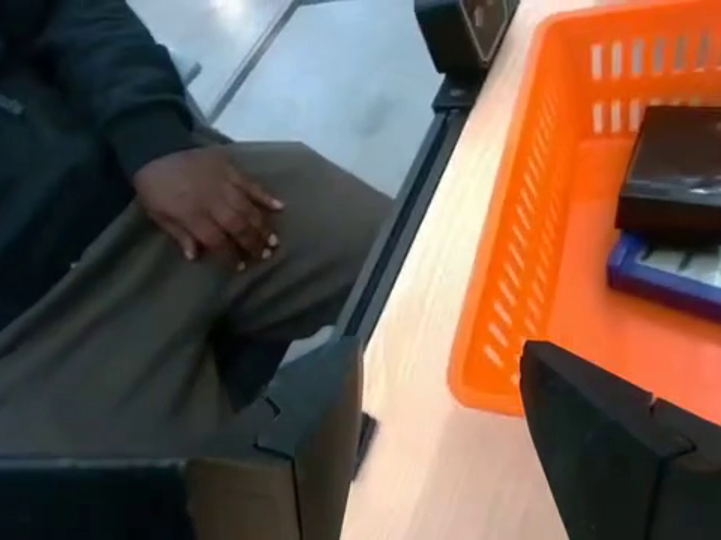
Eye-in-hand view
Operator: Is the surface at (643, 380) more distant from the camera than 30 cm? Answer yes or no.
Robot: No.
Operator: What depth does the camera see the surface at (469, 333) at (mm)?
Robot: Maybe 134 mm.
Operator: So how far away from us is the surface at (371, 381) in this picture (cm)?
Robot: Close to 19.8 cm.
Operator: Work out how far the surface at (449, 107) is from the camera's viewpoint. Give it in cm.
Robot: 25.8 cm, roughly.
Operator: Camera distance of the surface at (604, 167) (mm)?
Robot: Estimated at 196 mm.
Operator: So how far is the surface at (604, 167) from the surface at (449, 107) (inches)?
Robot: About 3.7 in apart.
